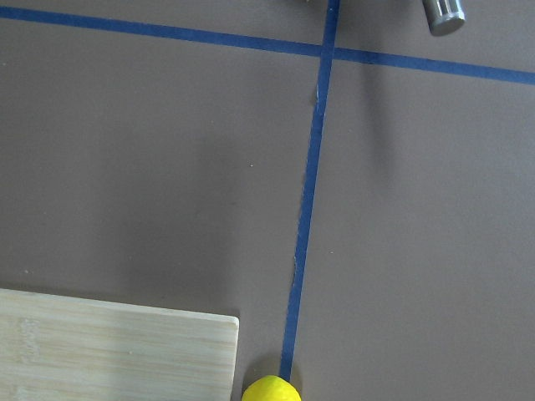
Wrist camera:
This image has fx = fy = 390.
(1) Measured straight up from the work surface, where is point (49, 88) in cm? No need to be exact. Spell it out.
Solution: Zero centimetres
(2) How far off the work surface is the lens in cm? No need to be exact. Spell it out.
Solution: Thirty-three centimetres
